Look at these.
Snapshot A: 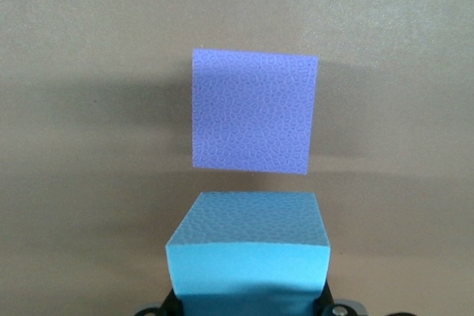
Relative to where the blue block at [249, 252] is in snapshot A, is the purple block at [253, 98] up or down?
up

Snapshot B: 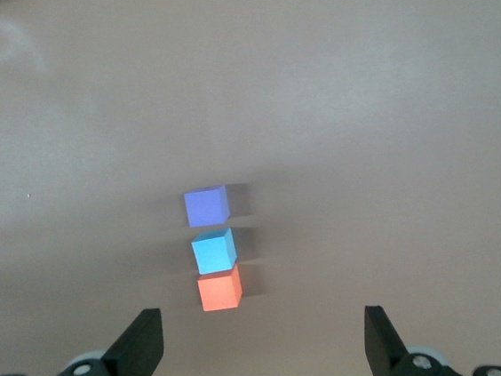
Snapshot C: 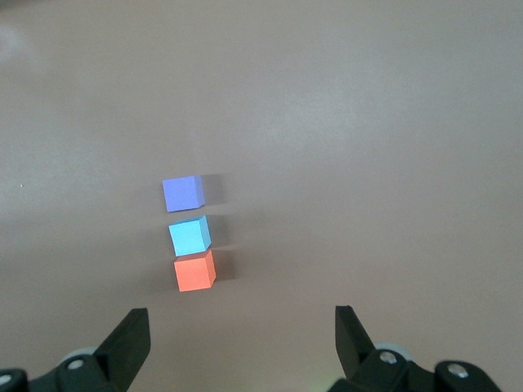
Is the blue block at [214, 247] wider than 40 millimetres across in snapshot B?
yes

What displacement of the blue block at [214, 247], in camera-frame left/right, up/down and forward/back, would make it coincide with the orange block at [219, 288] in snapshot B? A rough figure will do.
8 millimetres right / 75 millimetres down / 7 millimetres forward

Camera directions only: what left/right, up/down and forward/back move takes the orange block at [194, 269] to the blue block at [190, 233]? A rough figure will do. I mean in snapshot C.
9 millimetres left / 69 millimetres up / 3 millimetres back

